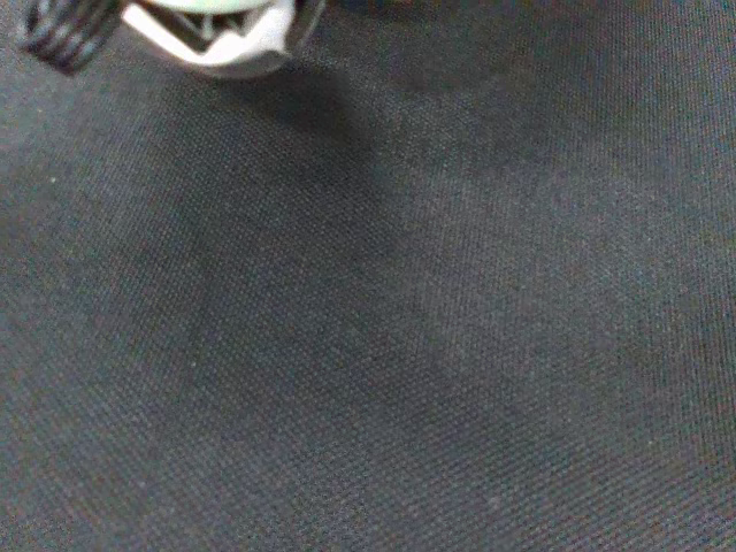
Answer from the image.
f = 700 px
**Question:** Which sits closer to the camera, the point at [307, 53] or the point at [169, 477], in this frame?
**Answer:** point at [169, 477]

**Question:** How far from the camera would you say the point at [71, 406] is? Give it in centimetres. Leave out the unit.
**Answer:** 9.2

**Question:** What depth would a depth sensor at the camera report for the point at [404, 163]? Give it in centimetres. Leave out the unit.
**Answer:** 11.5

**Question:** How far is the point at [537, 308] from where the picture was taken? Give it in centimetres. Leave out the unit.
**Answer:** 10.2

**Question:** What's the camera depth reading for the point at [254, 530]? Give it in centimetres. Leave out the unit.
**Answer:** 8.5

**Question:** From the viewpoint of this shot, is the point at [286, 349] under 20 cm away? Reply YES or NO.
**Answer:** YES

